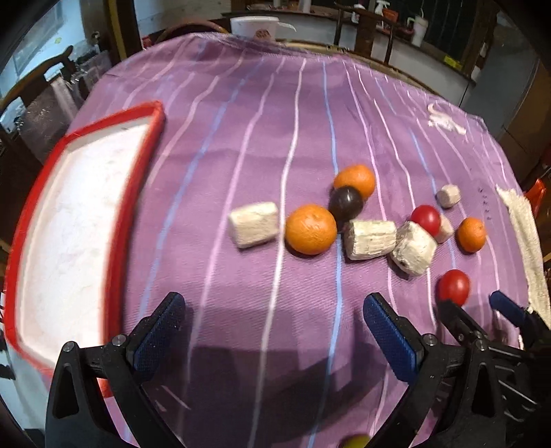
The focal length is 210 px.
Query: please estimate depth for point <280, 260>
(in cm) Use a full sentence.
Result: The distance between the camera and point <280, 260> comes out to 14.3 centimetres.
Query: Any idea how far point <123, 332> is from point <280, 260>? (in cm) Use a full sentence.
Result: Point <123, 332> and point <280, 260> are 12.8 centimetres apart.
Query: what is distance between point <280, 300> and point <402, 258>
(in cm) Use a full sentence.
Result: The straight-line distance between point <280, 300> and point <402, 258> is 9.0 centimetres.
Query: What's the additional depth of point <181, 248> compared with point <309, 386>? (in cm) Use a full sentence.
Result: Behind point <309, 386>, at a greater camera distance, sits point <181, 248>, by 3.9 centimetres.
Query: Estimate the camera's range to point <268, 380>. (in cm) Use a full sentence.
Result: Looking through the camera, point <268, 380> is about 10.6 centimetres away.
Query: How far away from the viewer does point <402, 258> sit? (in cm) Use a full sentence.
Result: By my estimate, point <402, 258> is 12.8 centimetres from the camera.
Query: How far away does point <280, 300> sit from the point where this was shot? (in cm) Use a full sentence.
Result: Point <280, 300> lies at roughly 13.0 centimetres from the camera.
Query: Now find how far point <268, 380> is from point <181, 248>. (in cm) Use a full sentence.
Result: From point <181, 248> to point <268, 380> it is 10.8 centimetres.
